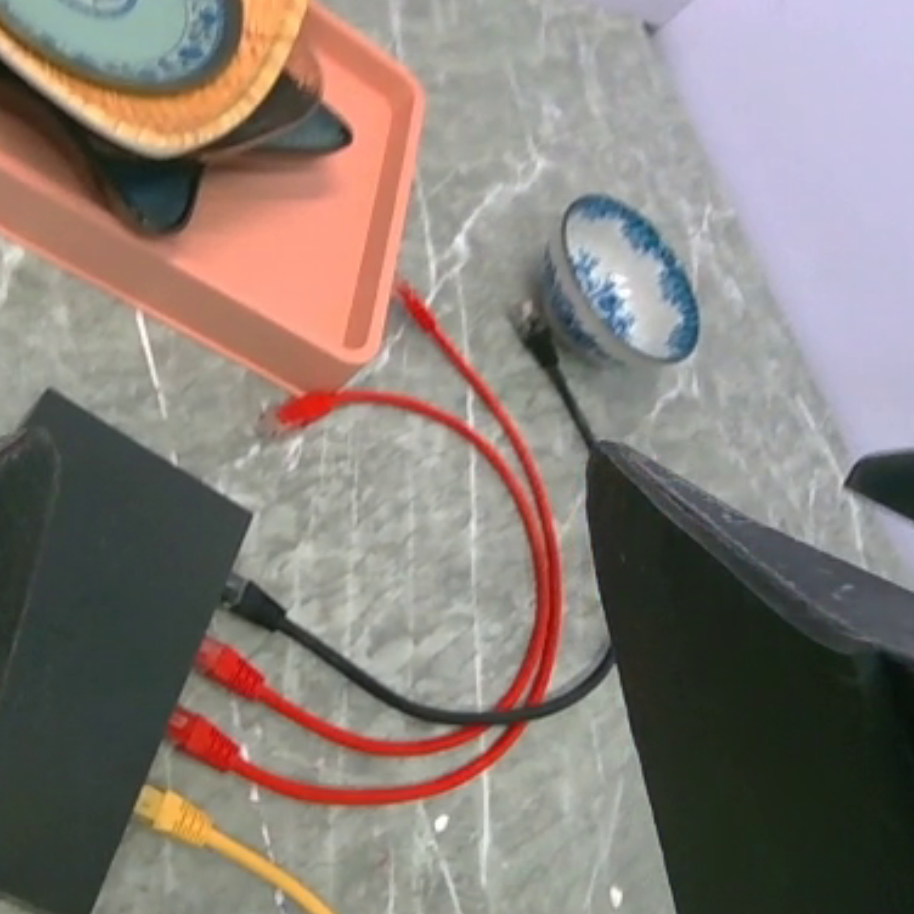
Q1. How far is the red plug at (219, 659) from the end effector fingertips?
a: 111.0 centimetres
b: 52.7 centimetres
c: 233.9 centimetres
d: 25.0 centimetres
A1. d

